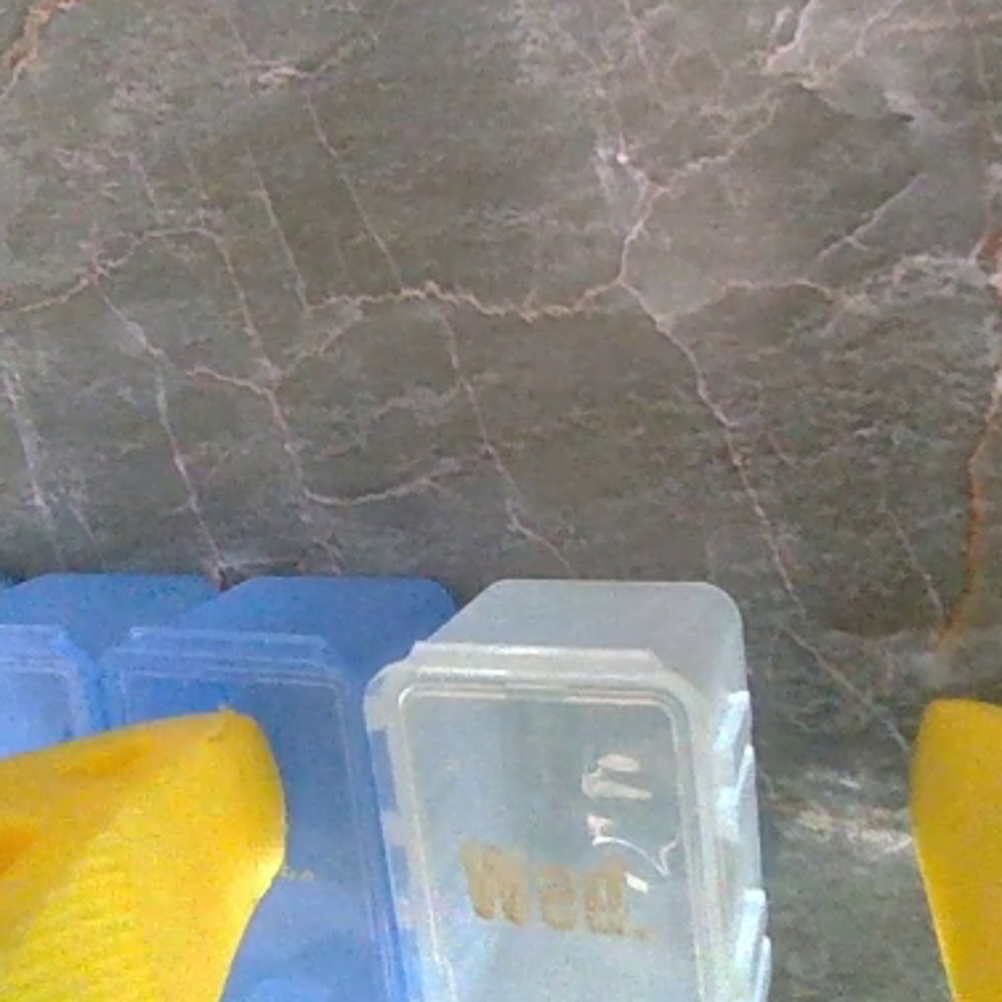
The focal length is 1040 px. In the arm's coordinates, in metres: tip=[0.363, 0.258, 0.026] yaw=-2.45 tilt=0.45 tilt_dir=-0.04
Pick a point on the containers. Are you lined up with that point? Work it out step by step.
Containers: at (317, 663)
Where the gripper would land: (583, 751)
Error right in the image ≈ -0.020 m
Error up in the image ≈ 0.010 m
Image right, in the arm's axes = (cos(yaw), sin(yaw)) = (cos(-2.45), sin(-2.45)) = (-0.770, -0.638)
Image up, in the arm's axes = (-sin(yaw), cos(yaw)) = (0.638, -0.770)
Move = error right × image right + error up × image up = -0.020 × (-0.770, -0.638) + 0.010 × (0.638, -0.770) = (0.022, 0.005) m
New position = tip + move = (0.363, 0.258) + (0.022, 0.005) = (0.385, 0.263) m
Length of the move = √(0.022² + 0.005²) = 0.023 m
Lined up (within 0.02 m)? 0.023 ≥ 0.02, so no
